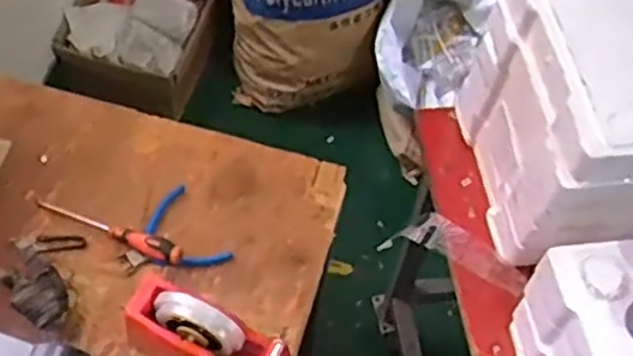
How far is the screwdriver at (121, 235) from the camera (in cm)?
98.3
